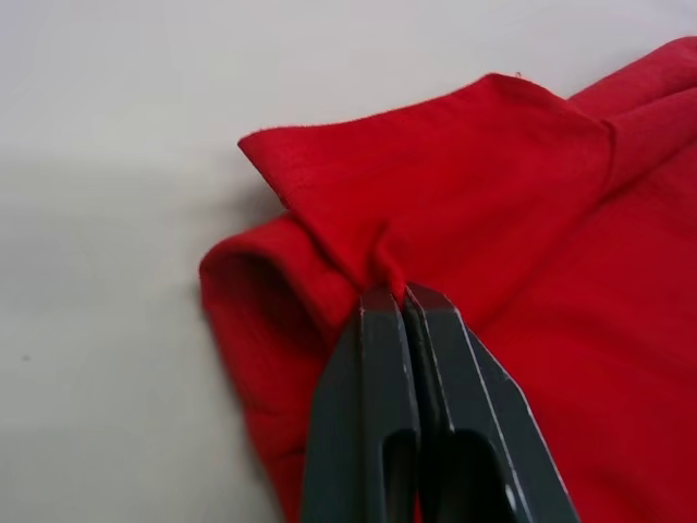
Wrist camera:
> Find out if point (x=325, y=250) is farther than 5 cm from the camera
Yes
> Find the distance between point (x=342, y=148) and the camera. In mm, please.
Depth: 123 mm.
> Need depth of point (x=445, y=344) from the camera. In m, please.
Looks like 0.067 m.
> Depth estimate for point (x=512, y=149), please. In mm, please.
Estimated at 142 mm.
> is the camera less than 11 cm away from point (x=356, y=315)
Yes
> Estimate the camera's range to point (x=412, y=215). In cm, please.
Roughly 11.3 cm from the viewpoint.
